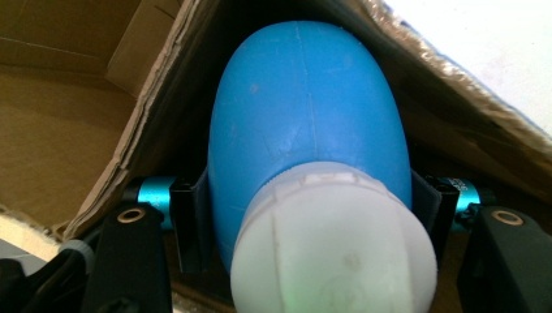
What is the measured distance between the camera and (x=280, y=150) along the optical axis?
7.3cm

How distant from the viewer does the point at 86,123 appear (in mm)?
145

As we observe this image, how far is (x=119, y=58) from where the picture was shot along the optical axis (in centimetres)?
22.1

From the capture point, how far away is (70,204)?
0.092m

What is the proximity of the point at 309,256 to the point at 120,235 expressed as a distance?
43 millimetres

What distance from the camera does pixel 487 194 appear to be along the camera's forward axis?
0.084m

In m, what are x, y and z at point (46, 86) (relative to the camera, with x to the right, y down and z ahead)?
(-0.125, -0.038, 0.152)

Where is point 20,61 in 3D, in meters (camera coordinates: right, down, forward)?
(-0.137, -0.051, 0.151)

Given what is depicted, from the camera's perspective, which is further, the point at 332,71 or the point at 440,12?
the point at 440,12

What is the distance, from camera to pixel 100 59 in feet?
0.693

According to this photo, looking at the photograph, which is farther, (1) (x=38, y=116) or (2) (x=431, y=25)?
(2) (x=431, y=25)

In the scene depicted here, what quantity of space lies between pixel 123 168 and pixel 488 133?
0.340 ft

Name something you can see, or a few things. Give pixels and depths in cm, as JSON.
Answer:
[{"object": "blue bottle", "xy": [306, 111], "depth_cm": 7.5}, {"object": "white cap", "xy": [332, 244], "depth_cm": 5.2}]

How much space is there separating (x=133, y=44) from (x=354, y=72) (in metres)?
0.203

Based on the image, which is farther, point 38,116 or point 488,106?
point 38,116

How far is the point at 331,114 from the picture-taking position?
7.5 cm

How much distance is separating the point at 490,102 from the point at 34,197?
0.423 feet

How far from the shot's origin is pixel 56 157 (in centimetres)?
10.9
